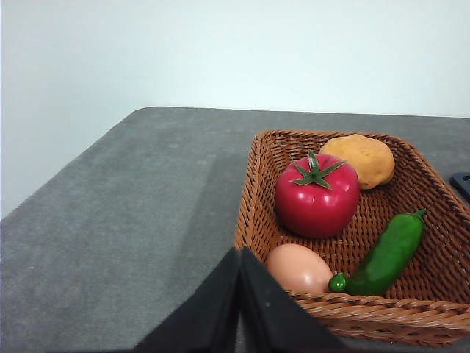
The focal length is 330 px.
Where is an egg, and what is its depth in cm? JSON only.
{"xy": [298, 268], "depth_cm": 24.4}
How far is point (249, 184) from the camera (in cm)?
32.6
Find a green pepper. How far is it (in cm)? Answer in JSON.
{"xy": [385, 252], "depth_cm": 27.2}
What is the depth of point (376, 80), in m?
0.69
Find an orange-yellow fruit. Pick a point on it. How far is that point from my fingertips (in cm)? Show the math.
Where the fingertips would meet: pixel (243, 257), depth ~ 12.3 cm
Orange-yellow fruit: pixel (361, 159), depth ~ 37.7 cm
Ahead = object depth - fingertip depth = 37.7 - 12.3 = 25.4 cm
Right of the fingertips ~ 13.6 cm
Down from the fingertips ~ -4.9 cm
Straight-line distance = sqrt(ahead**2 + right**2 + down**2) = sqrt(25.4**2 + 13.6**2 + (-4.9)**2) = 29.2 cm
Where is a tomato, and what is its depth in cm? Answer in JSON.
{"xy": [318, 197], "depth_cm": 29.9}
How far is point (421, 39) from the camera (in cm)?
64.1
